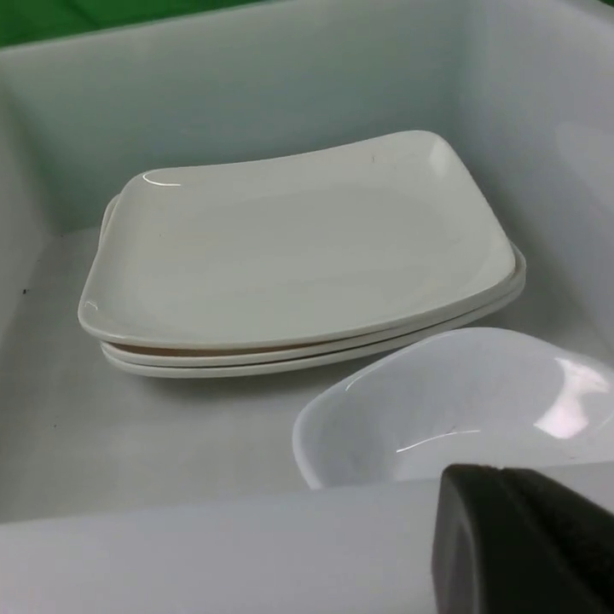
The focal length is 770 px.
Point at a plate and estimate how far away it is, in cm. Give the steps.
Position in the image: (332, 244)
Endpoints: (88, 279), (494, 217)
Apparent size = √((494 - 88)² + (279 - 217)²) = 411 px
Physical size ≈ 23.8 cm
Distance = focal length · physical size / apparent size = 770 · 23.8 / 411 = 44.6 cm
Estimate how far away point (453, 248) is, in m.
0.441
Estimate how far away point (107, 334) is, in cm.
39.3
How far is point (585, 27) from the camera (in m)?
0.387
